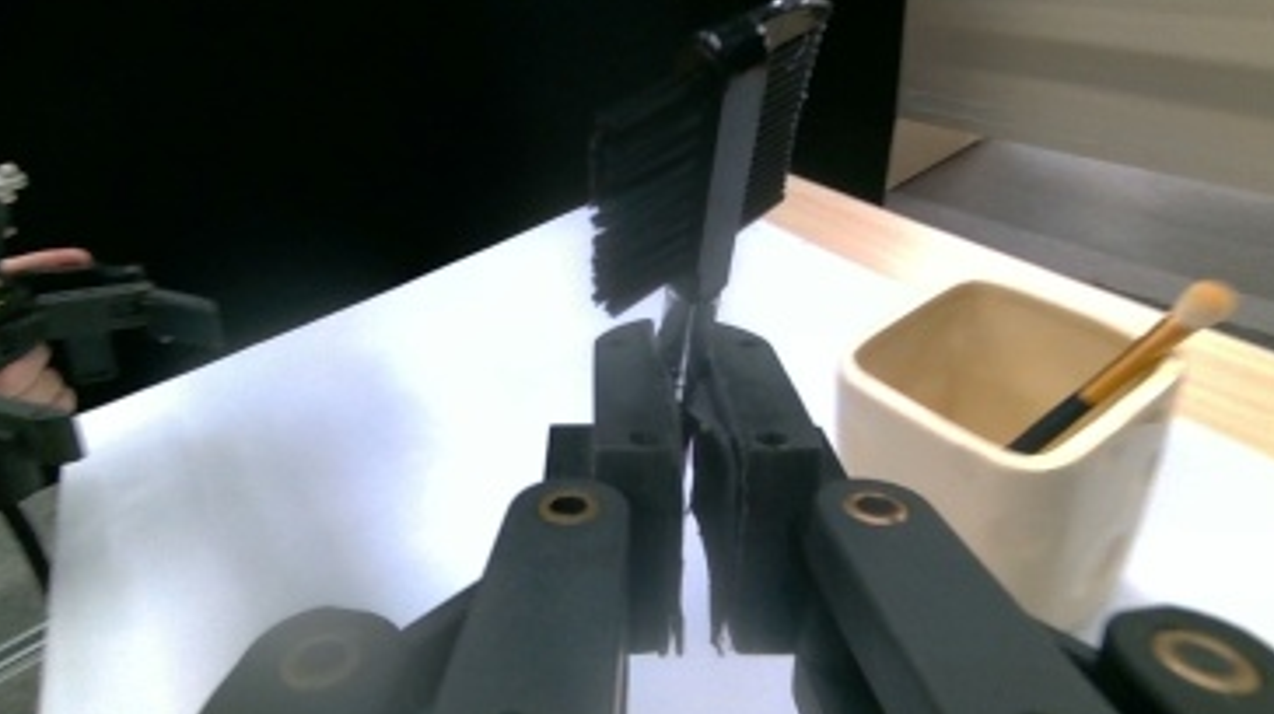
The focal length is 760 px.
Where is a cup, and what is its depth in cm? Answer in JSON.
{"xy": [957, 376], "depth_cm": 29.8}
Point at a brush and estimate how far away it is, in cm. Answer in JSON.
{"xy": [1209, 299], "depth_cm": 21.7}
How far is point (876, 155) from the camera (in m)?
1.392
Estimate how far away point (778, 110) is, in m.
0.096
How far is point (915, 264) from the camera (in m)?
0.523
